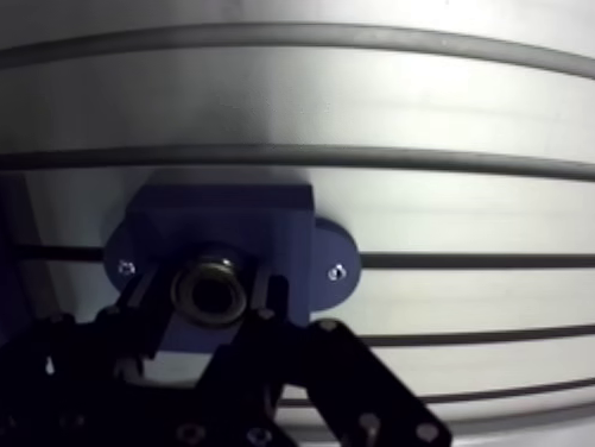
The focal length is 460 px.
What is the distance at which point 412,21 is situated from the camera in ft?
0.527

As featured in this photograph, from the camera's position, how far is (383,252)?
20.8 centimetres

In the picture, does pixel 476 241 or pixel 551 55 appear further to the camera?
pixel 476 241

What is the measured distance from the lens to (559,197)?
7.62 inches

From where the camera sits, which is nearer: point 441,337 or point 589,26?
point 589,26

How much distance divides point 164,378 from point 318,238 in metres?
0.131

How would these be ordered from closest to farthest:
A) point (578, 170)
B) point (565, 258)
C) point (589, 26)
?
point (589, 26) < point (578, 170) < point (565, 258)

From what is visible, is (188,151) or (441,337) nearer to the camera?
(188,151)

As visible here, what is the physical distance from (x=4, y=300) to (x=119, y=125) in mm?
114

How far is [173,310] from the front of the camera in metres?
0.174

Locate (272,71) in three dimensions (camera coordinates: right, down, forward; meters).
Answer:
(-0.010, -0.059, 0.171)

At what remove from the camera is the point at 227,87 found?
17.4 centimetres

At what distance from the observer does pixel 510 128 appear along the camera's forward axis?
0.179 m

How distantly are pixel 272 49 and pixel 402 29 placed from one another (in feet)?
0.171

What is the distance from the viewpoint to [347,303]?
0.220 meters

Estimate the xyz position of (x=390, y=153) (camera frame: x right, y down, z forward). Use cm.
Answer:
(4.0, -3.0, 19.1)

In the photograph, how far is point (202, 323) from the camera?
6.94 inches

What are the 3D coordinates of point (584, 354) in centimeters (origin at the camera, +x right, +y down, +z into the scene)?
(18.6, 8.3, 24.3)

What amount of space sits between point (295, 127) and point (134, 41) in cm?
7.6

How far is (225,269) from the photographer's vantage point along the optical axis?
16.9cm

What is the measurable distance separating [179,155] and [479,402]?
23.1cm

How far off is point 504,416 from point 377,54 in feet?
0.808

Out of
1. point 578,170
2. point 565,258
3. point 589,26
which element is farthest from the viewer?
point 565,258
